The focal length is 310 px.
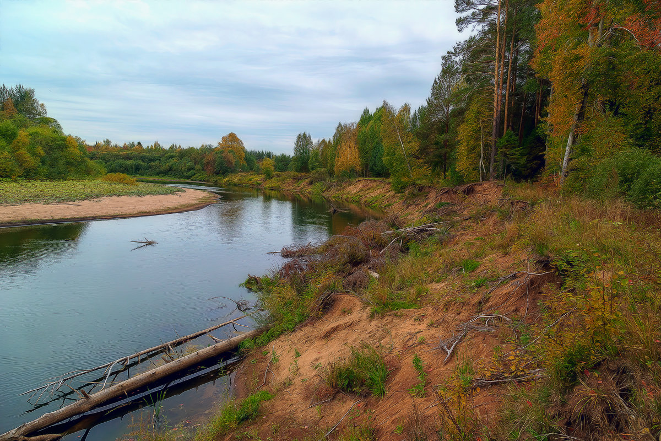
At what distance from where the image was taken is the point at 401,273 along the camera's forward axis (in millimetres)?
10070

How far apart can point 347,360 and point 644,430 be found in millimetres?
4638

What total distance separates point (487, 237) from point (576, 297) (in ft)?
24.4

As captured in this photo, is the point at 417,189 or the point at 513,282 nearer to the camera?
the point at 513,282

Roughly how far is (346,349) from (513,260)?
445cm

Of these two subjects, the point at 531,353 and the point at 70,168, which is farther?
the point at 70,168

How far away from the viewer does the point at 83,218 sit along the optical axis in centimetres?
2711

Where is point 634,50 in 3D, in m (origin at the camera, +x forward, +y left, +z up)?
(12.61, -12.22, 6.84)

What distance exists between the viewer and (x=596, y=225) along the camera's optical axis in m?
6.72

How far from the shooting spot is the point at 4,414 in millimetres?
6574

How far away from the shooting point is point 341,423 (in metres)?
4.90

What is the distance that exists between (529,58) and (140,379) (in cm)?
3249

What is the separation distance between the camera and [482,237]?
11.1 meters

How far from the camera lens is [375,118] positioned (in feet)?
248

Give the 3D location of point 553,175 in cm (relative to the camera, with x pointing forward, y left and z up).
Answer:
(1948, -1385, 279)

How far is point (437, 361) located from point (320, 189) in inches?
2550

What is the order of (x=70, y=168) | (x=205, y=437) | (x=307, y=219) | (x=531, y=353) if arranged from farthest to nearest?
(x=70, y=168) → (x=307, y=219) → (x=205, y=437) → (x=531, y=353)

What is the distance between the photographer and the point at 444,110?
111 feet

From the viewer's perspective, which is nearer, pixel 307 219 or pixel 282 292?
pixel 282 292

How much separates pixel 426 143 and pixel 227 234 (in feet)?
77.3

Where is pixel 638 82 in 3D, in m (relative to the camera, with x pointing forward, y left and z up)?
(12.23, -12.02, 5.38)

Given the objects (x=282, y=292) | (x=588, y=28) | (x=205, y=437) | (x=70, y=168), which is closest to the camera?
(x=205, y=437)

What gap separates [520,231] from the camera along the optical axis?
886 centimetres
